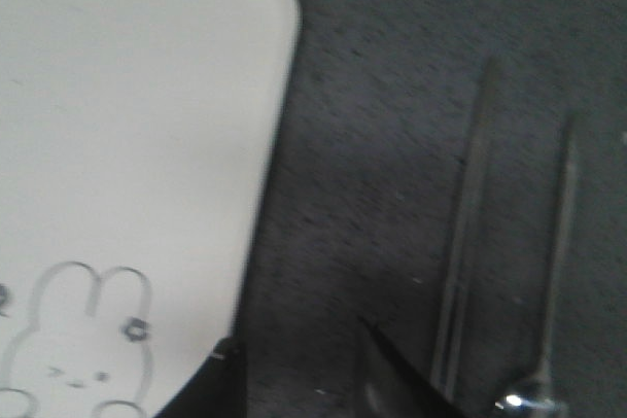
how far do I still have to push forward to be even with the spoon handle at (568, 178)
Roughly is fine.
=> 16 cm
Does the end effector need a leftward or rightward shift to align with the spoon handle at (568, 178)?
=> Right
